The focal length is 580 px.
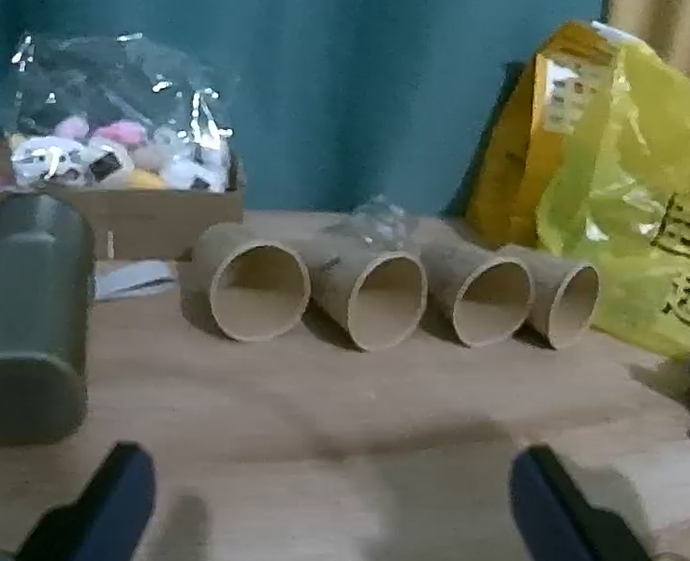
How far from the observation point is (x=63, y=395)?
0.256 meters

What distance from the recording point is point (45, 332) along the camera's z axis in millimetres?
256

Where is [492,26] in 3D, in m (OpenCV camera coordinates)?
(0.151, -0.259, 0.532)

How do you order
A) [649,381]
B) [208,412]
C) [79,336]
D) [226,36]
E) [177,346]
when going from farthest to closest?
[226,36] > [649,381] > [177,346] > [208,412] > [79,336]

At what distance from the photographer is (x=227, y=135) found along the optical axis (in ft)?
1.650

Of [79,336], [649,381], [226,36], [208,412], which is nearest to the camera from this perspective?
[79,336]

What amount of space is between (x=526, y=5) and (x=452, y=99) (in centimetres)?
13.5

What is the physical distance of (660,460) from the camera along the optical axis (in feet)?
1.111

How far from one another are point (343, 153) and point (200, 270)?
0.266 metres

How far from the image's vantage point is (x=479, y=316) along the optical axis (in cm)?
45.7

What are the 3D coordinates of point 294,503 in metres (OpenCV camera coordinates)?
(-0.025, 0.112, 0.274)

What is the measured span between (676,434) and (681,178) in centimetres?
22.5

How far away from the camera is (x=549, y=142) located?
535 mm

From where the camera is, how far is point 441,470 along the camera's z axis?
1.020ft

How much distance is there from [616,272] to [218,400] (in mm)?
356

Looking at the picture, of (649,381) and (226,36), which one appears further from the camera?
(226,36)

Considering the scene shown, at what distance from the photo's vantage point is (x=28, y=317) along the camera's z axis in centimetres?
25.8

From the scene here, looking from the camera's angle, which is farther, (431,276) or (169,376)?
(431,276)

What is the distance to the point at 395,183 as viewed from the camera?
0.617 m

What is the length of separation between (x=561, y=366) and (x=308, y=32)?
0.386 m

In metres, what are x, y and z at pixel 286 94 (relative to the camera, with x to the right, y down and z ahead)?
(-0.058, -0.189, 0.559)

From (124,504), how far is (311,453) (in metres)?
0.220
